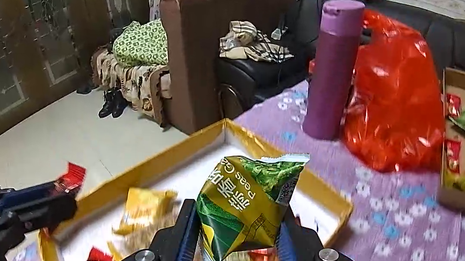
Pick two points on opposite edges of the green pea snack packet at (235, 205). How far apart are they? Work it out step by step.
Physical size: about 3.4 cm
Edge pixels: (200, 191), (280, 223)
Size in the image = sqrt((280 - 200)^2 + (223 - 191)^2) = 86 px
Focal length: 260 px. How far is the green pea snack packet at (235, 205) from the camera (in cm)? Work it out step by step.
Distance = focal length * physical size / size in the image = 260 * 3.4 / 86 = 10.3 cm
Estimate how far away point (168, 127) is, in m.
1.82
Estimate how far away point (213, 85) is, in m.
1.50
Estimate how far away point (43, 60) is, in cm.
225.2
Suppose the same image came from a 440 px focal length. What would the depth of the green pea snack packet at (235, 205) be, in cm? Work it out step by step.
Distance = focal length * physical size / size in the image = 440 * 3.4 / 86 = 17.4 cm
